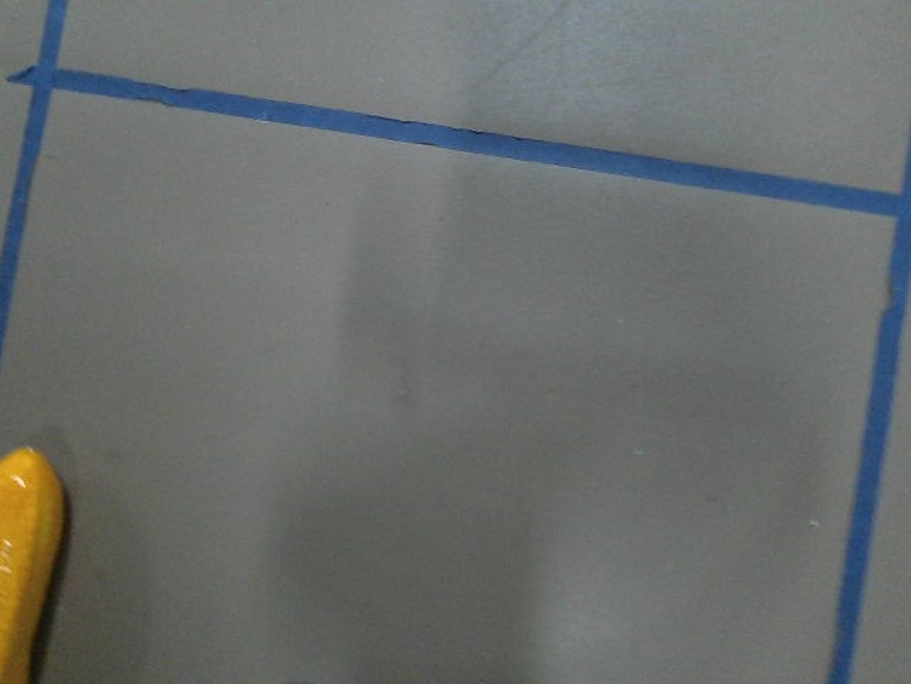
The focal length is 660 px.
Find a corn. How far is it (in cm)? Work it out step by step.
Position in the image: (30, 485)
Endpoints: (32, 449), (32, 640)
Span in pixels = 640 − 449 = 191 px
True span ≈ 8.6 cm
Depth = focal length × true span / span in pixels = 660 × 8.6 / 191 = 29.7 cm
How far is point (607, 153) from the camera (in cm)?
29.6
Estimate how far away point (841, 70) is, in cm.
28.8
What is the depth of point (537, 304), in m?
0.298
